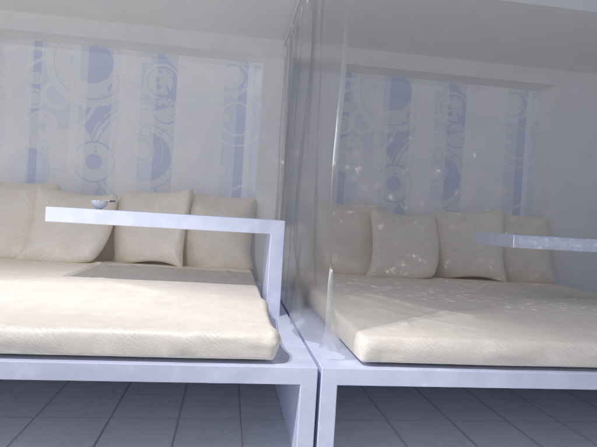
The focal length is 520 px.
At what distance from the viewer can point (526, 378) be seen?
5.68 feet

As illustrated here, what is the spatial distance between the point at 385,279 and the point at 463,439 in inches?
59.7

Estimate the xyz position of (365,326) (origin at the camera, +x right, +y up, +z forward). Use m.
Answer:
(0.24, -0.37, 1.83)

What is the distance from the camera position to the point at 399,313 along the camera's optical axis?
2.07 meters

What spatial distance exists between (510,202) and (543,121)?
0.67 metres

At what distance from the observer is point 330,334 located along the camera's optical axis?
1688 millimetres

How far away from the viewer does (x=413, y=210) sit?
3979 millimetres

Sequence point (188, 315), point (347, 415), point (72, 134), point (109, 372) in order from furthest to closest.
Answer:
1. point (72, 134)
2. point (347, 415)
3. point (188, 315)
4. point (109, 372)

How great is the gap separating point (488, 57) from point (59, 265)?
3.19 metres

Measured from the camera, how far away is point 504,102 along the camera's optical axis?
406 centimetres

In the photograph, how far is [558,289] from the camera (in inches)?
133

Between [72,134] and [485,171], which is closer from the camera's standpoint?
[72,134]

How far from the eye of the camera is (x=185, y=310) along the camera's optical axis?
1.90 metres

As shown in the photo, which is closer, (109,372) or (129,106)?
(109,372)

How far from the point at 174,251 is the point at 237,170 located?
832 millimetres

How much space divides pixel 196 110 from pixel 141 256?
45.1 inches

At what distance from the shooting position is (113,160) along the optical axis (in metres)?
3.68

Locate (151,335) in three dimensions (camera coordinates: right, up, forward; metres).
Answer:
(-0.45, -0.34, 1.58)

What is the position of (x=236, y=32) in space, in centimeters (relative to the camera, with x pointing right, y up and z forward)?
(-42, 130, 352)

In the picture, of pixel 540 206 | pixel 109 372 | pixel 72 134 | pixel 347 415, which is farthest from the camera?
pixel 540 206

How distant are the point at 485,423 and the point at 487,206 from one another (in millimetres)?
2334

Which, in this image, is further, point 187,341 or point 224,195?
point 224,195

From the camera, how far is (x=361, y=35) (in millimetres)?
3422
